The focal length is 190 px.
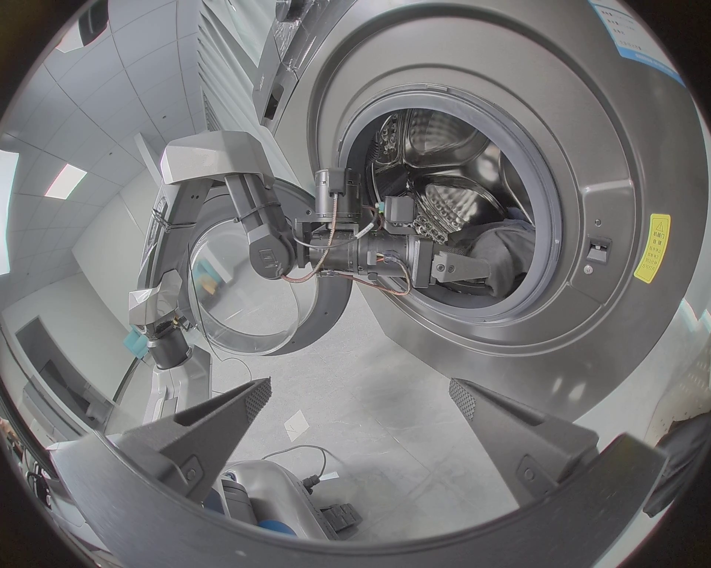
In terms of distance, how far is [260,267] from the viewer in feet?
0.689

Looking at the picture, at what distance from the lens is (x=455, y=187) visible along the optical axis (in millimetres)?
442

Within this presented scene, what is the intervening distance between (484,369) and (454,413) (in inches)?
7.95

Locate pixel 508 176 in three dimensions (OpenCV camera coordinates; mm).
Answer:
(314, -221, 299)

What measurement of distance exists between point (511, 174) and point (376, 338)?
67.0 centimetres

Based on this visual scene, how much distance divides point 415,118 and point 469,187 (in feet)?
0.735

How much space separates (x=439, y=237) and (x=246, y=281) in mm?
528

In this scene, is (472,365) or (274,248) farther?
(472,365)

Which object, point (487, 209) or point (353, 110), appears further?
point (487, 209)

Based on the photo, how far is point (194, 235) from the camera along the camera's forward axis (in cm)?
32.0

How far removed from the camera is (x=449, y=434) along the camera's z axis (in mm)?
373

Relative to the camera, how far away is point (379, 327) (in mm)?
778

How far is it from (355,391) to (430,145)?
29.95 inches

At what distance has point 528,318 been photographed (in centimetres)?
17.8

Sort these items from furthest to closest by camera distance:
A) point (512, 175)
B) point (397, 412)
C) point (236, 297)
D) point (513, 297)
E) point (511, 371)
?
point (397, 412)
point (236, 297)
point (512, 175)
point (511, 371)
point (513, 297)

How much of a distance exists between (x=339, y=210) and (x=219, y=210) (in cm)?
28.3

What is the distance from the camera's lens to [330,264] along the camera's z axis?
21.5 centimetres

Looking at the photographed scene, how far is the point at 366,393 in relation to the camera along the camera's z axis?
57.0cm

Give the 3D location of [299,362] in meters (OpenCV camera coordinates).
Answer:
(-0.259, 0.357, 0.814)

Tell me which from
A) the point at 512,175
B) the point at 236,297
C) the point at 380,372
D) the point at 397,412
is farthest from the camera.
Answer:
the point at 380,372

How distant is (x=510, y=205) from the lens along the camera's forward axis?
33.8 cm

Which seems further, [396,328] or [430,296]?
[396,328]

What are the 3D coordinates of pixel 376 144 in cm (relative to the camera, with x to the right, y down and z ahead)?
(3.1, -22.0, 26.3)
